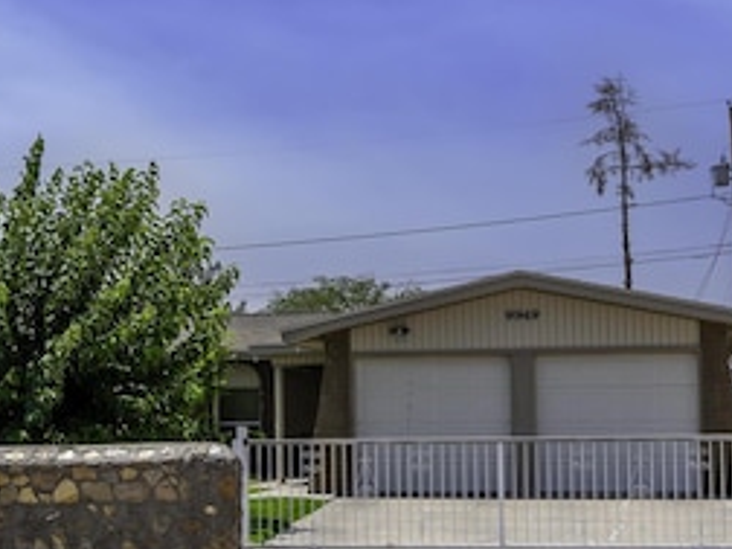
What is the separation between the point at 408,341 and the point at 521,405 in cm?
236

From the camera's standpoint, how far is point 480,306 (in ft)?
78.5

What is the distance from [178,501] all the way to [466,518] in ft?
10.3

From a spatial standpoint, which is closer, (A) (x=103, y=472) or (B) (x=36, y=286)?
(A) (x=103, y=472)

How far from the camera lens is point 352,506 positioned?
14.7 m

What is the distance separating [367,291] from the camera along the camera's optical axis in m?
71.1

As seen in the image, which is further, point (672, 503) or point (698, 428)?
point (698, 428)

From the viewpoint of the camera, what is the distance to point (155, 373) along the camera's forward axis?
1676 centimetres

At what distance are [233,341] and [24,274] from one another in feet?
45.4

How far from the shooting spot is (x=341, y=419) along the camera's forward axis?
950 inches

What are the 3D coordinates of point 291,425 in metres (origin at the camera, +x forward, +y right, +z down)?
(29.44, -1.67, 3.40)

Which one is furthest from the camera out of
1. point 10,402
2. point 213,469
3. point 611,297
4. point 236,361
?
point 236,361

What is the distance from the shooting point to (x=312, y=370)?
29.8 metres

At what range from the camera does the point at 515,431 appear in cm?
2354

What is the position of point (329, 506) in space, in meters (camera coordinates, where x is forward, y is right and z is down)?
(14.92, -0.42, 2.66)

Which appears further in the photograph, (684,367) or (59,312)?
(684,367)

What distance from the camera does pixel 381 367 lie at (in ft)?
79.1

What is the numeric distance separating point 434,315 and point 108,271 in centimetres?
834

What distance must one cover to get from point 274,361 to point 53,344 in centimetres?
1330

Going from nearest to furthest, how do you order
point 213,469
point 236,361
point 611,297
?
point 213,469 < point 611,297 < point 236,361

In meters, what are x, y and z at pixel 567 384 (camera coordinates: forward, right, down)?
(23.69, 3.62, 1.99)

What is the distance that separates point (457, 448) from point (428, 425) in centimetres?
831

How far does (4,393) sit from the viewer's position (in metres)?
15.6
